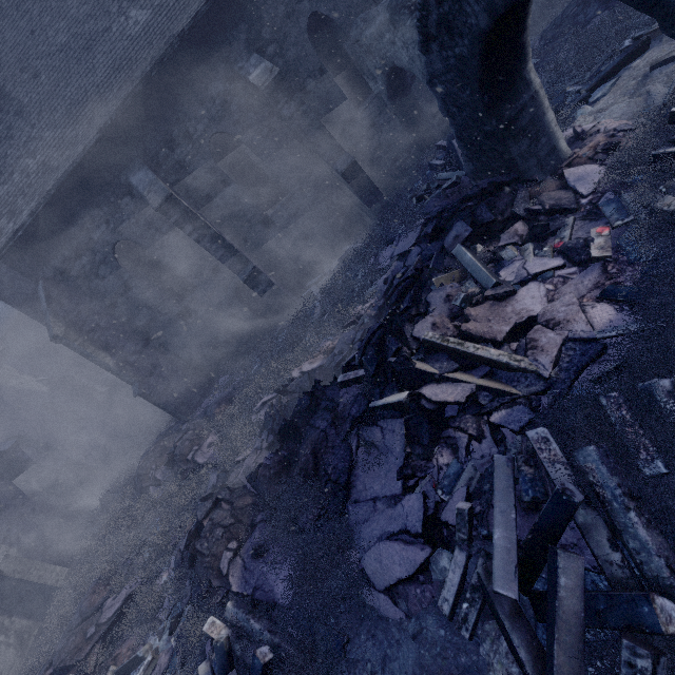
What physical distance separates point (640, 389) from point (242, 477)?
6.24 m

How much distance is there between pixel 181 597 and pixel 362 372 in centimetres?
527

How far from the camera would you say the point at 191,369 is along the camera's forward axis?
12180 millimetres

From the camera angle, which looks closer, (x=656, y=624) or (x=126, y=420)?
(x=656, y=624)

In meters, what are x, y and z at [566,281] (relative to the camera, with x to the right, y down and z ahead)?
(3.19, -0.79, 4.70)

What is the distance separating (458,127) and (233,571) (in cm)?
865

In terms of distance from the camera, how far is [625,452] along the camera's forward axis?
2.81 metres

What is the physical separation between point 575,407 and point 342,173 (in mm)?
8827

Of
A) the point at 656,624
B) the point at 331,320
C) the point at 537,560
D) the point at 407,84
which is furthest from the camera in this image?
the point at 407,84

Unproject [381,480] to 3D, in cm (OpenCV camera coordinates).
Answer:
(59, 193, 457)

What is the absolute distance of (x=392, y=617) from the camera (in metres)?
3.59

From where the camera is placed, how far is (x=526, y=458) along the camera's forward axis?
3354mm

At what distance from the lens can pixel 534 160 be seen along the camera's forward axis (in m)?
6.02

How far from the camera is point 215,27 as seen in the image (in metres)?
9.03

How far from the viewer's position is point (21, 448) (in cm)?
1314

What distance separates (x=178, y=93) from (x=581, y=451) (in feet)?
39.2

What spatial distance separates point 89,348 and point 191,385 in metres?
3.24

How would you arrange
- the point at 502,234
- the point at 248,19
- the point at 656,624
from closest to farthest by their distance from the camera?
the point at 656,624, the point at 502,234, the point at 248,19

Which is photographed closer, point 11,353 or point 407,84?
point 407,84

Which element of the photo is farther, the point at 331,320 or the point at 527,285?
the point at 331,320

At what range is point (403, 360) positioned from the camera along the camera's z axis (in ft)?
16.4

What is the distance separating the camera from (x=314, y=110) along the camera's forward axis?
10.3 meters

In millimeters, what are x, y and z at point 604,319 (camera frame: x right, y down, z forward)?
(3073, -212, 3879)
